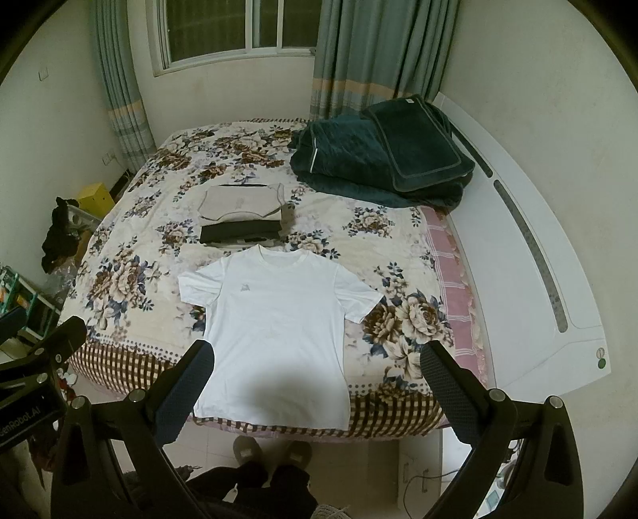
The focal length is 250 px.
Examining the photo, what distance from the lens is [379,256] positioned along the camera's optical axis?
778mm

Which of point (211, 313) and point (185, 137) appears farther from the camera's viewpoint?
point (185, 137)

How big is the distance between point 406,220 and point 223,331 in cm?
73.8

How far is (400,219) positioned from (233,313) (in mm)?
673

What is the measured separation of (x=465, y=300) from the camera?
0.713 meters

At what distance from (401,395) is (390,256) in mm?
437

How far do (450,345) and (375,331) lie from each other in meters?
0.240

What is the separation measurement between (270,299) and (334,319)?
17.8cm

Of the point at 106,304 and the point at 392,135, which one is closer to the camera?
the point at 106,304

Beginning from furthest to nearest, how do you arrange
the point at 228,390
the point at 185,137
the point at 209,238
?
1. the point at 185,137
2. the point at 209,238
3. the point at 228,390

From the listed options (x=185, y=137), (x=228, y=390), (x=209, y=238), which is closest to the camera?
(x=228, y=390)

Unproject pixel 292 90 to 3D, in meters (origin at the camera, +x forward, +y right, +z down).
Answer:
(1.479, -0.183, -1.360)

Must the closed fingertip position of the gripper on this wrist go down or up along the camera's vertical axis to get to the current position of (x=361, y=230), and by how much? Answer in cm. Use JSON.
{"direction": "up", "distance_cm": 18.2}

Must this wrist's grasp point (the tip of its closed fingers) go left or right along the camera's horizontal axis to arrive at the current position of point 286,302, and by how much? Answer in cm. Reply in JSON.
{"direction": "left", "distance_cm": 8.1}

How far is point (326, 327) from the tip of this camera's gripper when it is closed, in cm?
50.4

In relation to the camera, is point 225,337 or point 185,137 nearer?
point 225,337

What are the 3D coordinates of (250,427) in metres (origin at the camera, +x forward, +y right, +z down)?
(0.503, -0.161, 0.378)

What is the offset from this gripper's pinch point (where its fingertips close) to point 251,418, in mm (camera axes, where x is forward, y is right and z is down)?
(371, -157, 312)

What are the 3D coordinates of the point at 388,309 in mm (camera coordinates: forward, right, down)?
(679, 206, 105)

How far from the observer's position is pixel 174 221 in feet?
2.589

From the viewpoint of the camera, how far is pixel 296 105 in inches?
55.92

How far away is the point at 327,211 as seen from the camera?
864 mm

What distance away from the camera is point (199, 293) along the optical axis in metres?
0.653

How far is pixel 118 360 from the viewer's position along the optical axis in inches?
19.90

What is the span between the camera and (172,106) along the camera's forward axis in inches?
58.18

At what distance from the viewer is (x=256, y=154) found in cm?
103.6

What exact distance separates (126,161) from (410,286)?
2541 millimetres
